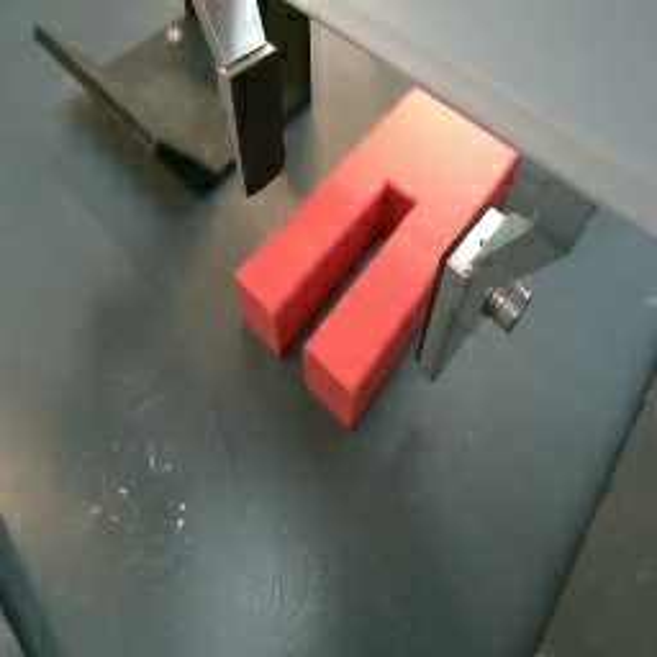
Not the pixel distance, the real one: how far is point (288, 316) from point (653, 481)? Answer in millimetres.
distance from point (288, 316) to point (653, 481) is roughly 135 millimeters
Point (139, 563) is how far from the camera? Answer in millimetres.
Point (139, 563) appears at a camera distance of 140 millimeters.
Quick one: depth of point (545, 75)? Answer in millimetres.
The z-distance from the camera to point (545, 75) is 60 millimeters.
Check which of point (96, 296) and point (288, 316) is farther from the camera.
Between point (96, 296) and point (288, 316), the object deeper in the scene is point (96, 296).
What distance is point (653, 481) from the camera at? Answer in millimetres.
The depth of point (653, 481) is 132 millimeters.
